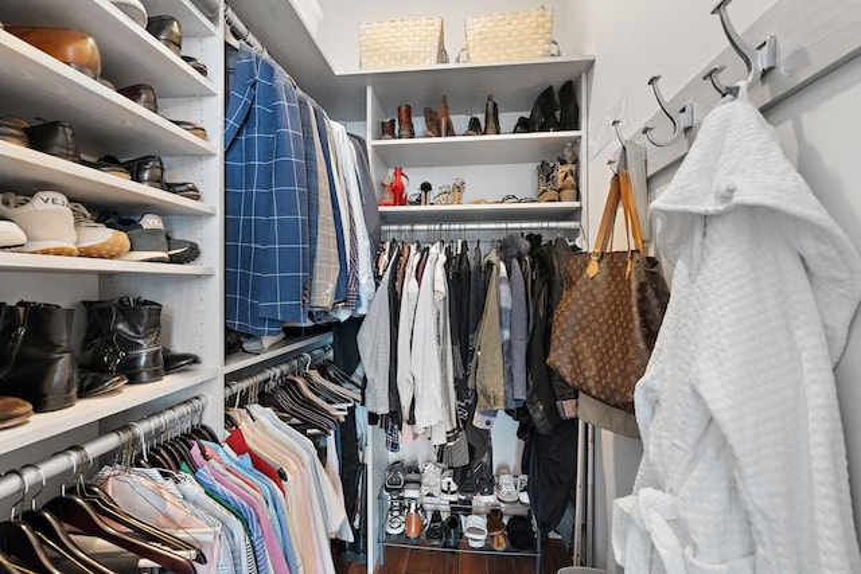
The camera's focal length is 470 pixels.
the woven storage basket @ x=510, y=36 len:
0.4m
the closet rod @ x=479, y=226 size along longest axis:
0.9m
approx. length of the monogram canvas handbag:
0.6m
